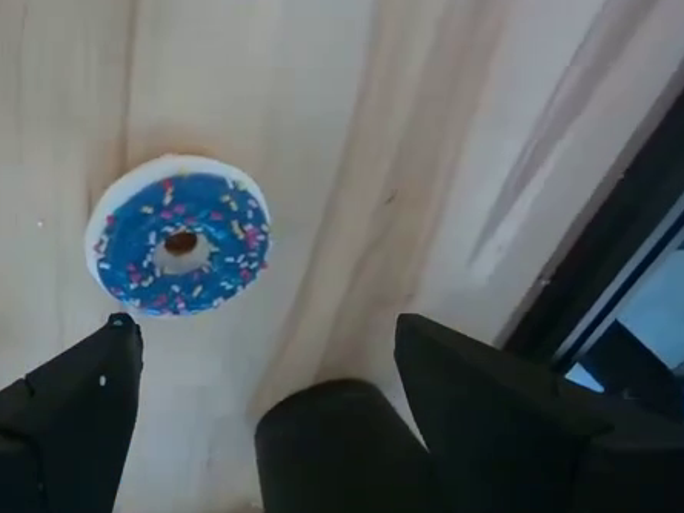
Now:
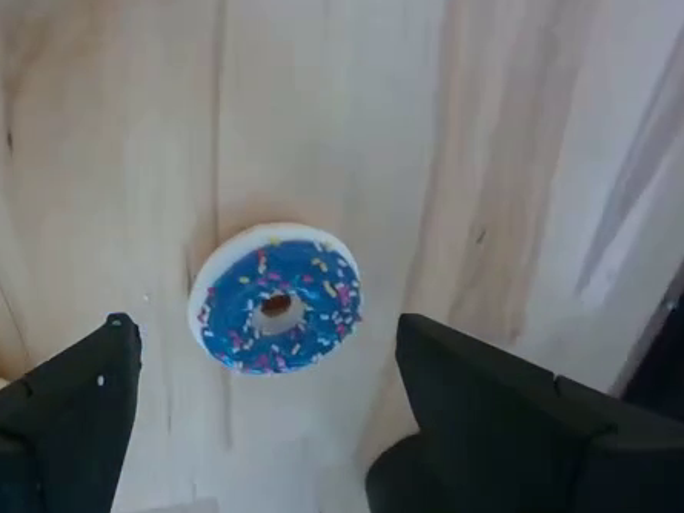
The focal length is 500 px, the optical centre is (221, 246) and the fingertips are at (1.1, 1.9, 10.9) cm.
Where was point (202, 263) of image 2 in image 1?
[104, 190]
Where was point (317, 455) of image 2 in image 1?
[212, 404]
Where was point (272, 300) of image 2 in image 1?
[177, 237]
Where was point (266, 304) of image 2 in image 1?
[170, 241]
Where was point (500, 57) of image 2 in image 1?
[433, 7]
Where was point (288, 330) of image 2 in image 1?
[191, 271]
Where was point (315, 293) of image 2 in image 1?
[222, 233]
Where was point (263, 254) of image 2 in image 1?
[170, 185]
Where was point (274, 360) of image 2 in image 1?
[173, 301]
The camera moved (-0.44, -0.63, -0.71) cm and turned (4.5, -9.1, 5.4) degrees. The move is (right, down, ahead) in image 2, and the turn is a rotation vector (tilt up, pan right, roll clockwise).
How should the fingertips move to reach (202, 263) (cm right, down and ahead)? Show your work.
Match in image 1: (104, 190)
Lens distortion: small
Corrected for the turn = (104, 190) rotated by (-4.5, 9.1, -5.4) degrees = (183, 238)
Shift in y = 238 - 263 = -25 px
Pixels from centre = 238 - 246 = -8 px
Depth = (focal length · move down - pixels from centre · move ahead) / shift = (500 · (-0.63) - (-8) · (-0.71)) / (-25) = (-315 - 5.68) / (-25) = -320.68 / (-25) = 12.8 cm
Right of the camera = (x - centre x) · depth / focal length = (202 - 221) · 12.8 / 500 = -0.5 cm
Down from the camera = (y - centre y) · depth / focal length = (263 - 246) · 12.8 / 500 = 0.4 cm
From the fingertips = (right, down, depth) - fingertips = (-0.5, 0.4, 12.8) - (1.1, 1.9, 10.9) = (-1.6, -1.5, 1.9) cm
Between the fingers? no
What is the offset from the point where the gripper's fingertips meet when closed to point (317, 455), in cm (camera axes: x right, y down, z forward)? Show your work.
Match in image 1: (212, 404)
Lens distortion: small
Corrected for the turn = (212, 404) rotated by (-4.5, 9.1, -5.4) degrees = (310, 447)
Shift in y = 447 - 455 = -8 px, too small to triangulate
Estimated depth ≈ 18.4 cm
Right of the camera = (x - centre x) · depth / focal length = (317 - 221) · 18.4 / 500 = 3.5 cm
Down from the camera = (y - centre y) · depth / focal length = (455 - 246) · 18.4 / 500 = 7.7 cm
From the fingertips = (right, down, depth) - fingertips = (3.5, 7.7, 18.4) - (1.1, 1.9, 10.9) = (2.4, 5.8, 7.5) cm
Between the fingers? no
